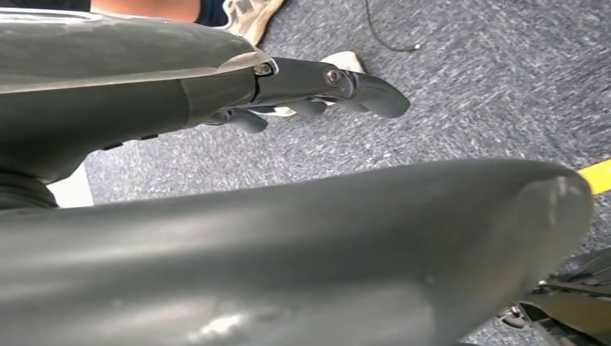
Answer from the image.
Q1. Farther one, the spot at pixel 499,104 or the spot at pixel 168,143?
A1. The spot at pixel 168,143

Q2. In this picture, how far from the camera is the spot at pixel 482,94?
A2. ~0.476 meters

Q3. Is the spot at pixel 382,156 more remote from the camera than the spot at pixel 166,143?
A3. No

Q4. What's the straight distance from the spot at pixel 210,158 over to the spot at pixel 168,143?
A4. ~0.177 meters

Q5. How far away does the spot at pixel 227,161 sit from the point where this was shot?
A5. ~0.723 meters

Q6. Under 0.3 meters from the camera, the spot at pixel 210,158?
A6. No

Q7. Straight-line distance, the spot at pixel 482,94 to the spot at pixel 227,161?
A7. ~0.528 meters

